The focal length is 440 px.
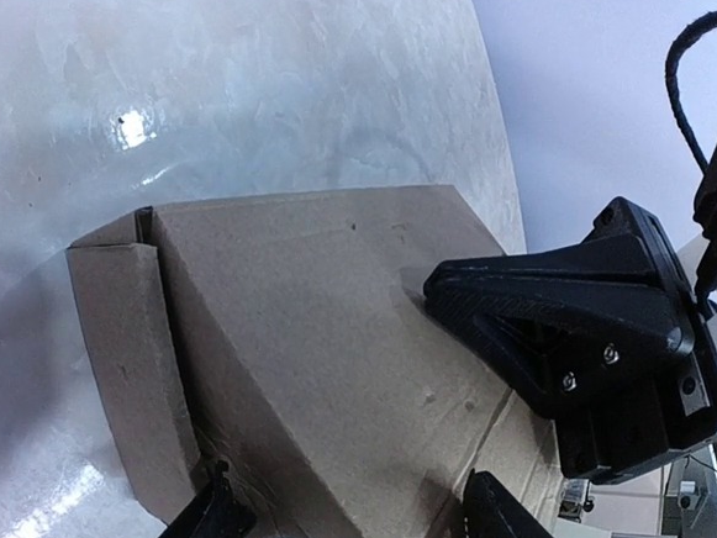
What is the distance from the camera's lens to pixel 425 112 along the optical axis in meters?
0.332

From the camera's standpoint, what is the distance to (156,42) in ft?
0.450

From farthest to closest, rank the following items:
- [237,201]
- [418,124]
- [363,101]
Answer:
[418,124], [363,101], [237,201]

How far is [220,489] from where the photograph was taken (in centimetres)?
8.2

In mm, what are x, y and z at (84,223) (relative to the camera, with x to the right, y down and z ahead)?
(-86, -15, 118)

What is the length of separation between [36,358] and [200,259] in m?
0.068

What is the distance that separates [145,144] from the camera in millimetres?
136

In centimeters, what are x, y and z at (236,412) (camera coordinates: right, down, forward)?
(-2.6, 3.1, 8.7)

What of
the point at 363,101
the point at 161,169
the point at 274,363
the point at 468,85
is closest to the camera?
the point at 274,363

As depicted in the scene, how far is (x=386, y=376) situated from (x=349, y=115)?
0.585 feet

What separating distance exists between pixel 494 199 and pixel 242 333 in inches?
17.49

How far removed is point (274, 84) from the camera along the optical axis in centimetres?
19.1

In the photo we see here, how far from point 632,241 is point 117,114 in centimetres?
18.5

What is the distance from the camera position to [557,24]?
51.0 centimetres

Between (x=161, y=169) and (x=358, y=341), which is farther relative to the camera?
(x=161, y=169)

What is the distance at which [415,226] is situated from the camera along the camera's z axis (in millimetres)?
172

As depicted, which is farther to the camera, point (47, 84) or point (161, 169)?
point (161, 169)

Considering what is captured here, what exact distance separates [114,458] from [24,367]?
44 millimetres

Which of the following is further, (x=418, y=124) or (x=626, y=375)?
(x=418, y=124)

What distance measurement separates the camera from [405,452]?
3.82 inches

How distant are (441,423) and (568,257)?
0.067 meters

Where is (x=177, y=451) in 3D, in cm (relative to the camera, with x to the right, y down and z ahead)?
(-4.4, 4.4, 9.4)

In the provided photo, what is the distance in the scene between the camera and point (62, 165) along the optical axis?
111 mm
